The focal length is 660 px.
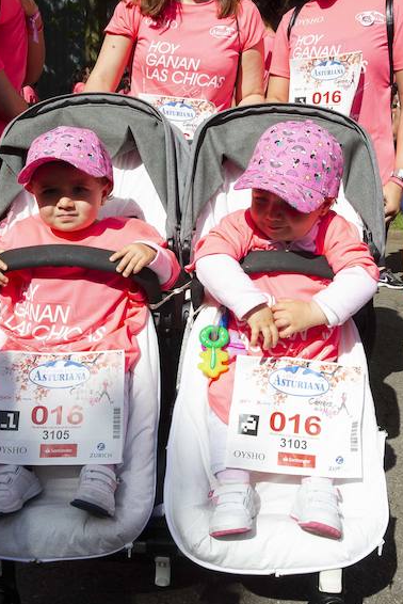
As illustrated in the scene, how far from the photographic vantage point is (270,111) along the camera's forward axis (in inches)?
104

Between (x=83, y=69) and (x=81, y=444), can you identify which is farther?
(x=83, y=69)

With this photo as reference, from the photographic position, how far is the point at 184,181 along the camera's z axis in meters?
2.60

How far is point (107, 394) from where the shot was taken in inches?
80.8

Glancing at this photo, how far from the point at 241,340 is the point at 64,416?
2.14ft

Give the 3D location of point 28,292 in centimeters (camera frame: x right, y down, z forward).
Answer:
(-60, -3, 229)

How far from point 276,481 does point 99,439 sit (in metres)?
0.57

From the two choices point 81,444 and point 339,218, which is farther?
point 339,218

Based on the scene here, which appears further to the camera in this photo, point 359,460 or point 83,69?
point 83,69

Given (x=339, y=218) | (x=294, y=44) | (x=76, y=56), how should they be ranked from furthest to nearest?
1. (x=76, y=56)
2. (x=294, y=44)
3. (x=339, y=218)

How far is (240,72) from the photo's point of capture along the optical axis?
10.1ft

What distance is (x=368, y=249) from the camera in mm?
2362

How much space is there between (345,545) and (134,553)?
63 cm

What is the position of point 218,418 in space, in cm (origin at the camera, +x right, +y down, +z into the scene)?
(5, 38, 215)

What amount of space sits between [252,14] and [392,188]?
3.39 feet

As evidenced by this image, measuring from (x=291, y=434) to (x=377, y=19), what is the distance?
182 cm

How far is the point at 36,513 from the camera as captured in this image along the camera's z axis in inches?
73.3

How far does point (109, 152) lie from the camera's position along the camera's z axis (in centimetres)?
270

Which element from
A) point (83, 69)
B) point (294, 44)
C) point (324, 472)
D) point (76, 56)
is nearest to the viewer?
point (324, 472)

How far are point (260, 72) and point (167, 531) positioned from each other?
7.00 ft

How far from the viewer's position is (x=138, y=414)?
2130 millimetres

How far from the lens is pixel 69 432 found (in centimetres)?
200

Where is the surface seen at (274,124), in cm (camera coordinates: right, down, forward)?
(29, -70, 261)
